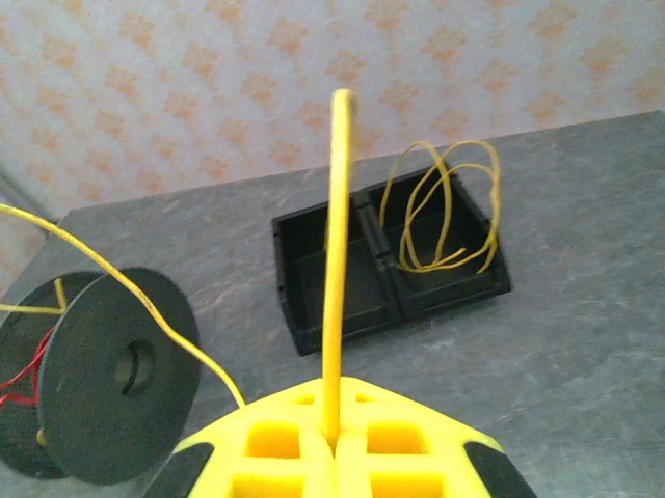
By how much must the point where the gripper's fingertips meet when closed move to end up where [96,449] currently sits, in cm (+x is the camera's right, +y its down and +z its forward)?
(-20.4, 13.8, 24.6)

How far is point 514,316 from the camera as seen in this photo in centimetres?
43.7

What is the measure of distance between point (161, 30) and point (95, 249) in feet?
1.314

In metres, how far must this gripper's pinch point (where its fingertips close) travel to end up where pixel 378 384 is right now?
0.354

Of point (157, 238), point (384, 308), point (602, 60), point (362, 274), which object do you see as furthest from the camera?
point (157, 238)

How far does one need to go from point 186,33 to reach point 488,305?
1.833ft

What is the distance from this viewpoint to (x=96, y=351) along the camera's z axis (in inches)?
13.71

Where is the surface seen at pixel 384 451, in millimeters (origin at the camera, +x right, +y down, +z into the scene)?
(9, 38, 74)

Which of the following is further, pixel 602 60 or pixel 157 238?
pixel 157 238

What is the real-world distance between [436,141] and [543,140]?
0.535ft

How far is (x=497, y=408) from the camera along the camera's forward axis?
14.94 inches

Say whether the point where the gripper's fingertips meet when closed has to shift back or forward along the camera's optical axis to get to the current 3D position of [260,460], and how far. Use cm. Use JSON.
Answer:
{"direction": "back", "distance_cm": 3.3}

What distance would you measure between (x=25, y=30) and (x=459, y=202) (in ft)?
2.229

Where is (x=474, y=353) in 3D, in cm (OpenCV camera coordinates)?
(14.3, 11.2, 42.2)

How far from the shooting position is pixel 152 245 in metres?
0.701

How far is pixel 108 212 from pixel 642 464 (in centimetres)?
89.6

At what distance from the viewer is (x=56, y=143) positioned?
74.5 cm

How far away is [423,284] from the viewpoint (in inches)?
19.24

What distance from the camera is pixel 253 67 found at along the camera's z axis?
24.30 inches

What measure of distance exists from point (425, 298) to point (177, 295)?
10.87 inches

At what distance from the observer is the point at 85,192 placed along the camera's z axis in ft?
2.714

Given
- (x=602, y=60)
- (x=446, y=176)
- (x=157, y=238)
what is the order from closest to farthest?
(x=446, y=176) → (x=602, y=60) → (x=157, y=238)

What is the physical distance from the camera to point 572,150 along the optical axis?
59.1 centimetres

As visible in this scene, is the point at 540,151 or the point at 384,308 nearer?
the point at 384,308

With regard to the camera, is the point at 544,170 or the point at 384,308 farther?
the point at 544,170

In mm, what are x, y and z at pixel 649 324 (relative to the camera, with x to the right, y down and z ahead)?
(308, 77, 396)

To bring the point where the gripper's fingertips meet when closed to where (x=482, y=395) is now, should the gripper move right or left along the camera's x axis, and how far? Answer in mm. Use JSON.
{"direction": "right", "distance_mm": 141}
